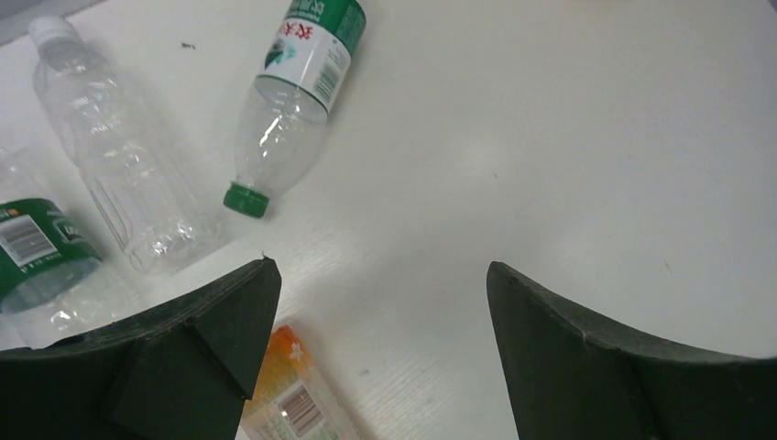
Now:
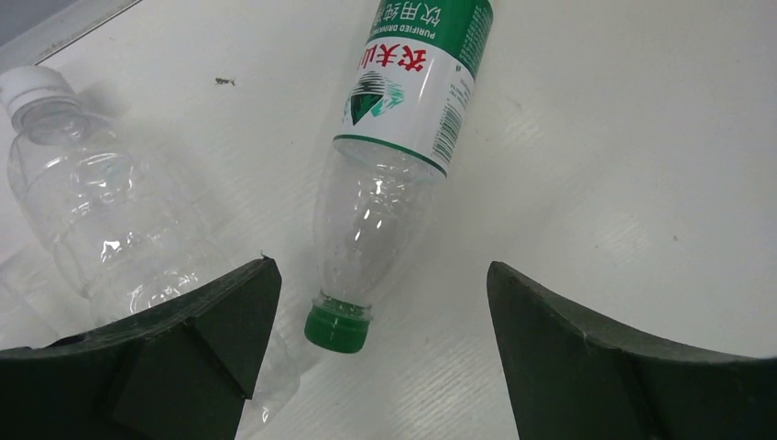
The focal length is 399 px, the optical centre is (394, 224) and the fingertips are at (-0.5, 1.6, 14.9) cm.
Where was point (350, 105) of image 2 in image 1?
[265, 59]
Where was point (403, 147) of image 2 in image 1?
[292, 82]
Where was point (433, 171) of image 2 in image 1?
[315, 103]
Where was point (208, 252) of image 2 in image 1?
[165, 157]
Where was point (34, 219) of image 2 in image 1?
[50, 115]
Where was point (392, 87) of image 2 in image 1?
[290, 47]
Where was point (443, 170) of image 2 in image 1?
[323, 104]
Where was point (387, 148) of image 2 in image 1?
[283, 84]
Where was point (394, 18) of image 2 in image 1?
[296, 8]
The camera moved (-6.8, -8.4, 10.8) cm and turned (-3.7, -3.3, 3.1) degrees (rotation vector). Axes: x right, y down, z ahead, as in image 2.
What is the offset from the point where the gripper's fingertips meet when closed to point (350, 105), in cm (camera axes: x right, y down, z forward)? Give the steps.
In image 1: (265, 59)
Lens distortion: small
With the camera's turn undone = (265, 59) rotated by (3.7, 3.3, -3.1) degrees = (277, 38)
Shift in x = 277 - 350 = -73 px
Pixels from centre = 277 - 394 = -117 px
Depth = (focal length * move right - pixels from centre * move ahead) / shift = (399 * (-6.8) - (-117) * 10.8) / (-73) = (-2713.2 - (-1263.6)) / (-73) = -1449.6 / (-73) = 19.9 cm
Right of the camera = (x - centre x) * depth / focal length = (350 - 394) * 19.9 / 399 = -2.2 cm
Down from the camera = (y - centre y) * depth / focal length = (105 - 224) * 19.9 / 399 = -5.9 cm
Offset = (right, down, depth) - fingertips = (-2.2, -5.9, 19.9) - (-0.5, 1.6, 14.9) = (-1.7, -7.5, 5.0) cm
Between the fingers? no
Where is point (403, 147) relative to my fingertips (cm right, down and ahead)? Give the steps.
In image 1: (292, 82)
Lens distortion: small
With the camera's turn undone = (292, 82) rotated by (3.7, 3.3, -3.1) degrees = (306, 60)
Shift in x = 306 - 403 = -97 px
Pixels from centre = 306 - 394 = -88 px
Depth = (focal length * move right - pixels from centre * move ahead) / shift = (399 * (-6.8) - (-88) * 10.8) / (-97) = (-2713.2 - (-950.4)) / (-97) = -1762.8 / (-97) = 18.2 cm
Right of the camera = (x - centre x) * depth / focal length = (403 - 394) * 18.2 / 399 = 0.4 cm
Down from the camera = (y - centre y) * depth / focal length = (147 - 224) * 18.2 / 399 = -3.5 cm
Offset = (right, down, depth) - fingertips = (0.4, -3.5, 18.2) - (-0.5, 1.6, 14.9) = (0.9, -5.1, 3.3) cm
Between the fingers? no
